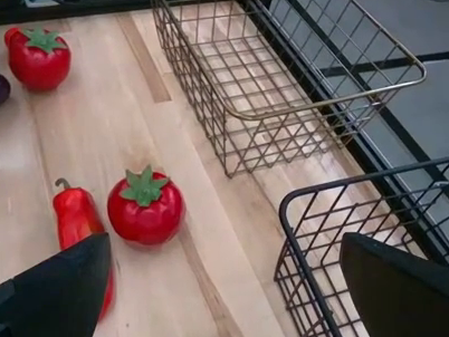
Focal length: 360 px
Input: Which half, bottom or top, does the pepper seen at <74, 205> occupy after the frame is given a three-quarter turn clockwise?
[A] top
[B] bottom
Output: [B] bottom
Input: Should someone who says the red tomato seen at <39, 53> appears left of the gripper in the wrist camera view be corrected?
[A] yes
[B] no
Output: [B] no
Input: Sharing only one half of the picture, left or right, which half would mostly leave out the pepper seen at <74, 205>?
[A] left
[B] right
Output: [B] right
